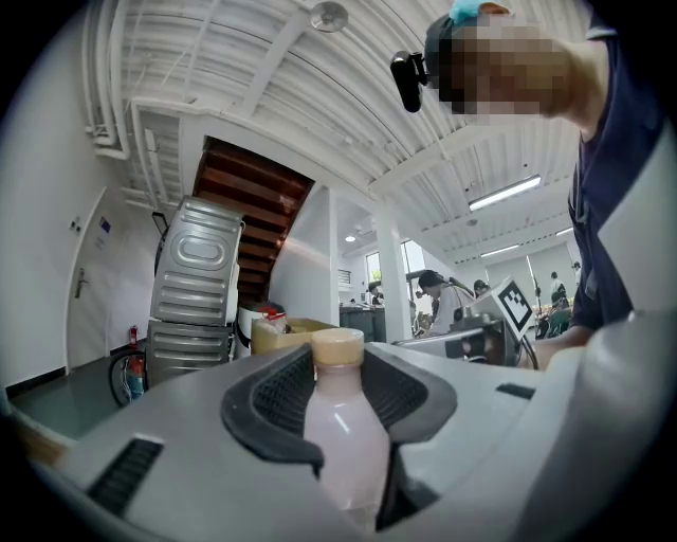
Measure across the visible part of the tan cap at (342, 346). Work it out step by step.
Real span ≈ 3.3 cm
Edges: (312, 346), (363, 346)
Apparent span = 363 − 312 = 51 px
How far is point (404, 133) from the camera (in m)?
1.260
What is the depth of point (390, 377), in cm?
7.3
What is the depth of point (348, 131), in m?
1.270
